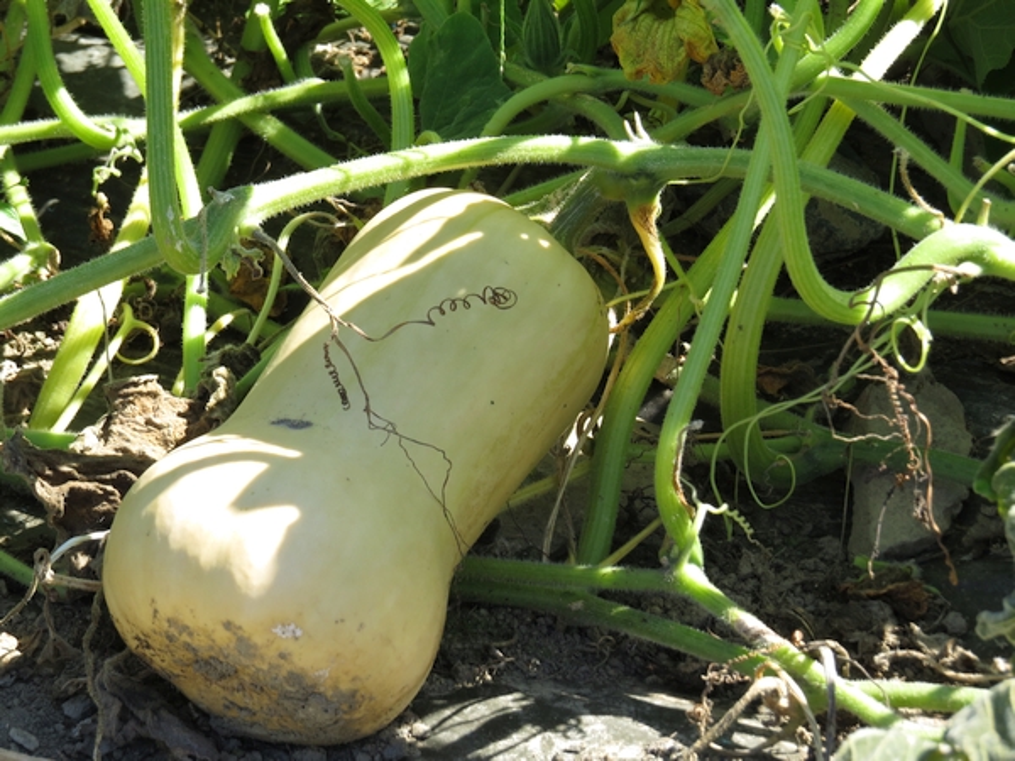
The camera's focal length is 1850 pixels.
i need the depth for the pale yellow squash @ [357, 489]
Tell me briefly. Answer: About 0.694 m from the camera.
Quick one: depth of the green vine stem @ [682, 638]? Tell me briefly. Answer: 0.716 m or so.
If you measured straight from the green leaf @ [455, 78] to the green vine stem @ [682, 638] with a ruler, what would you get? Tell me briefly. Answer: approx 0.296 m
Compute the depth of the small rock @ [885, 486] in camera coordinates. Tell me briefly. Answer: Approximately 0.823 m.
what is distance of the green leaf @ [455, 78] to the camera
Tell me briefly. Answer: 0.863 m from the camera.
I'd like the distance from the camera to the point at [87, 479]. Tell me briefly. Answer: Looks like 0.750 m.
